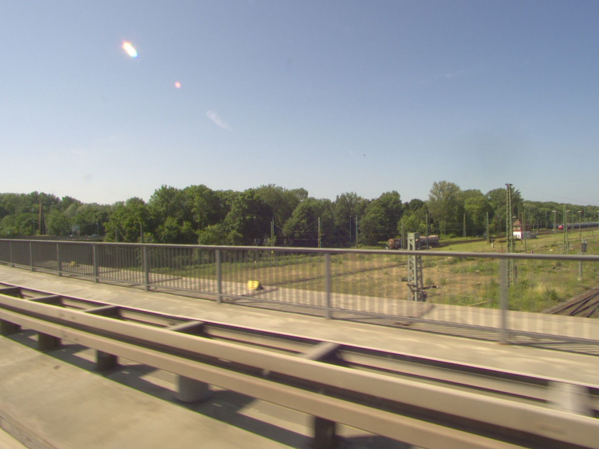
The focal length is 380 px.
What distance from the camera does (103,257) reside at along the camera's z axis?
954 cm

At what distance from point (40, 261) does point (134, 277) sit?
590 centimetres

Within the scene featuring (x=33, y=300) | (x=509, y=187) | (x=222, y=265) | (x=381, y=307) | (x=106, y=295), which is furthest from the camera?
(x=509, y=187)

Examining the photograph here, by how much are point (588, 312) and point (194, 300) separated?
45.5 m

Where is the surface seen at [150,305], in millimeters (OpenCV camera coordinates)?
(-2616, 1385, 6842)

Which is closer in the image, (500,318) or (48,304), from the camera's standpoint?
(48,304)

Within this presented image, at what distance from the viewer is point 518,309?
3826 cm

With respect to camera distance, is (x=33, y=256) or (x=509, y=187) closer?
(x=33, y=256)

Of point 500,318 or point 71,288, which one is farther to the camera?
point 500,318

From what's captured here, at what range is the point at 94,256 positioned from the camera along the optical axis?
394 inches

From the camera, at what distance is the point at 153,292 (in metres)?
8.26

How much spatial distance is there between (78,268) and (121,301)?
4071 millimetres

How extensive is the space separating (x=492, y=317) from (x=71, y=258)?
3642 cm

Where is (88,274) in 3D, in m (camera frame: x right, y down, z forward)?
(-5.49, 1.26, 10.25)

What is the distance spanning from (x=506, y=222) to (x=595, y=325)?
19298mm

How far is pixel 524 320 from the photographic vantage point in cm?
3516

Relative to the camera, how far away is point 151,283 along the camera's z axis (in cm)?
937

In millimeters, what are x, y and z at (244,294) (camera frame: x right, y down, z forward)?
(-1043, 1310, 7390)

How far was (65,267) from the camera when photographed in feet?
36.8

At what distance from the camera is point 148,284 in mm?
8389

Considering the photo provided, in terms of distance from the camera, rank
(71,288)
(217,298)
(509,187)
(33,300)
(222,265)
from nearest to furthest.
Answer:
(33,300) < (222,265) < (217,298) < (71,288) < (509,187)

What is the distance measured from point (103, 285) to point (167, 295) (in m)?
2.61

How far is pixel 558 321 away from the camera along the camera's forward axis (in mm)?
35729
